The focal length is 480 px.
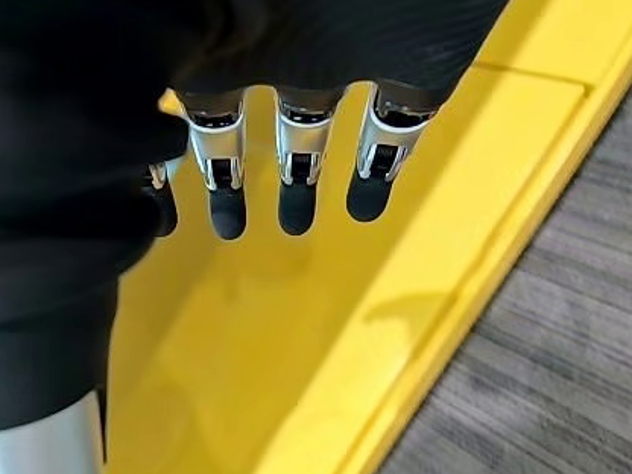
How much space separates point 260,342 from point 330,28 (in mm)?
425

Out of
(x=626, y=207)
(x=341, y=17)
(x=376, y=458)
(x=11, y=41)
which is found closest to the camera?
(x=11, y=41)

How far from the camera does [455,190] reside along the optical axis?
1.477ft

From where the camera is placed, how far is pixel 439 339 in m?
0.420

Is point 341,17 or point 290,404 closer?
point 341,17

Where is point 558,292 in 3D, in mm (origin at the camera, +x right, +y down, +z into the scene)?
(227, 54, 471)

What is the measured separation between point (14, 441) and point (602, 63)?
19.22 inches

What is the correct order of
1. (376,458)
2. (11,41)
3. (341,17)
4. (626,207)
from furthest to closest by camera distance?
(626,207) > (376,458) > (341,17) > (11,41)

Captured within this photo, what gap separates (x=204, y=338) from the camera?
0.509 metres

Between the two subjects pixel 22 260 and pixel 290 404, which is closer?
pixel 22 260

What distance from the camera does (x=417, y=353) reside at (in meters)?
0.421

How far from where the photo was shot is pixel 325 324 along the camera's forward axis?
0.460 m

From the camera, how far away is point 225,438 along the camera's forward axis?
1.518 feet

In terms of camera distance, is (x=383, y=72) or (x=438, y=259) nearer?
(x=383, y=72)

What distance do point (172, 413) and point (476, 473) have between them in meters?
0.317

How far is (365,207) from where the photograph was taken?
185mm

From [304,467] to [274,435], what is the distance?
0.042 m

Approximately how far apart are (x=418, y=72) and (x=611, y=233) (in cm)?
44.9

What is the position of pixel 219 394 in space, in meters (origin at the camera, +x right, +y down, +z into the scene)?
(-0.101, 0.165, 0.481)

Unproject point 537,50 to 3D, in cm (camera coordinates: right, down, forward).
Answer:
(18.6, -15.5, 45.6)

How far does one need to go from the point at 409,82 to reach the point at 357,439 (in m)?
0.380

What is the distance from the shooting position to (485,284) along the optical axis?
1.395ft

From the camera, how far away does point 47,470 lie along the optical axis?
0.062 metres
